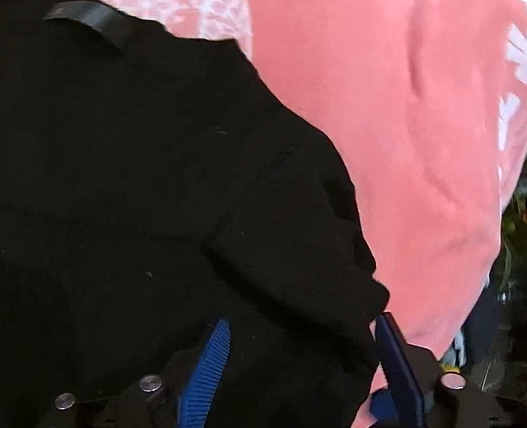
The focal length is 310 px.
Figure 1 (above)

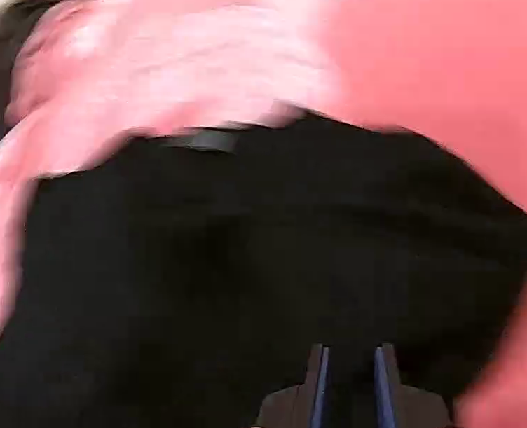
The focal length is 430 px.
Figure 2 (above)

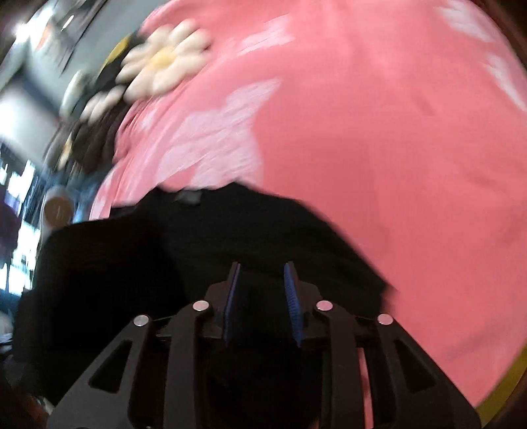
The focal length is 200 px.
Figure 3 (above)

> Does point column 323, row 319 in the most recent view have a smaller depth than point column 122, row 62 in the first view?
yes
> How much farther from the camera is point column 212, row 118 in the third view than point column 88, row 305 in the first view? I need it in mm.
223 millimeters
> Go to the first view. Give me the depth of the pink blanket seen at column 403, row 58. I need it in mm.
about 354 millimeters
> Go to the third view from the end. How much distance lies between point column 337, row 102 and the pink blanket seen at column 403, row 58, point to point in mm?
about 208 millimeters
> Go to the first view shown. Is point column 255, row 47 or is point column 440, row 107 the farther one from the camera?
point column 440, row 107
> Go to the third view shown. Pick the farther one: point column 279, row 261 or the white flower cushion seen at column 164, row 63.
the white flower cushion seen at column 164, row 63
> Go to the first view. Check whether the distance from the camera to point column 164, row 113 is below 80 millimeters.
no
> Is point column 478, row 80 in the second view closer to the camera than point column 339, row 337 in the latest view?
no
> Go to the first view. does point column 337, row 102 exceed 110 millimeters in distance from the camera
yes
